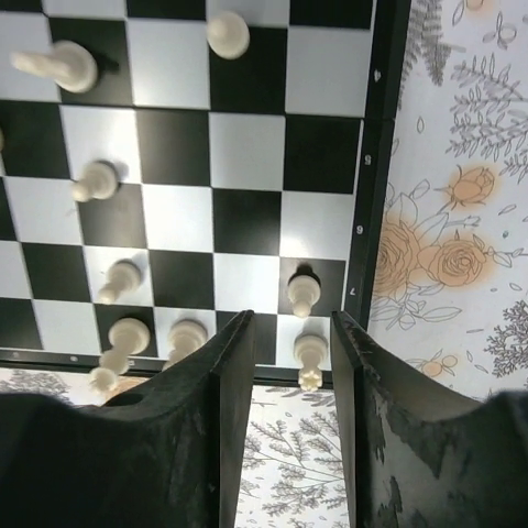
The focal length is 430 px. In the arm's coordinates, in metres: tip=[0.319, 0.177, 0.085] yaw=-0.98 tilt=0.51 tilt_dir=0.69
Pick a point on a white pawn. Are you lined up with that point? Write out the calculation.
White pawn: at (228, 30)
Going straight down, the gripper lands at: (298, 263)
Offset right in the picture ≈ -0.025 m
Offset up in the picture ≈ 0.099 m
Picture right, in the arm's axes = (cos(yaw), sin(yaw)) = (cos(-0.98), sin(-0.98)) = (0.557, -0.830)
Picture up, in the arm's axes = (-sin(yaw), cos(yaw)) = (0.830, 0.557)
Move = offset right * picture right + offset up * picture up = -0.025 * (0.557, -0.830) + 0.099 * (0.830, 0.557) = (0.068, 0.076) m
Target = tip + move = (0.319, 0.177) + (0.068, 0.076) = (0.387, 0.253) m
Length of the move = sqrt(0.068^2 + 0.076^2) = 0.102 m
Lined up (within 0.02 m)? 0.102 >= 0.02, so no
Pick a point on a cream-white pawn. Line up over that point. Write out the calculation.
Cream-white pawn: at (98, 184)
Going straight down, the gripper lands at: (298, 263)
Offset right in the picture ≈ -0.084 m
Offset up in the picture ≈ 0.040 m
Picture right, in the arm's axes = (cos(yaw), sin(yaw)) = (cos(-0.98), sin(-0.98)) = (0.557, -0.830)
Picture up, in the arm's axes = (-sin(yaw), cos(yaw)) = (0.830, 0.557)
Move = offset right * picture right + offset up * picture up = -0.084 * (0.557, -0.830) + 0.040 * (0.830, 0.557) = (-0.014, 0.092) m
Target = tip + move = (0.319, 0.177) + (-0.014, 0.092) = (0.305, 0.269) m
Length of the move = sqrt((-0.014)^2 + 0.092^2) = 0.093 m
Lined up before the move (within 0.02 m)? 0.093 >= 0.02, so no
